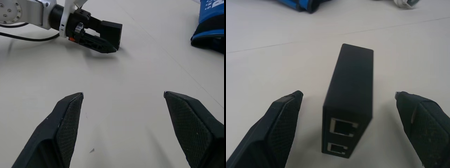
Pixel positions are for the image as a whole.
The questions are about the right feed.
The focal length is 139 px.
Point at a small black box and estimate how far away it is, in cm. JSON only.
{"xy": [349, 102], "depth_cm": 6.1}
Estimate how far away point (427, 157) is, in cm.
6.3
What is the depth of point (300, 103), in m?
0.093
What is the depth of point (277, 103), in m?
0.070
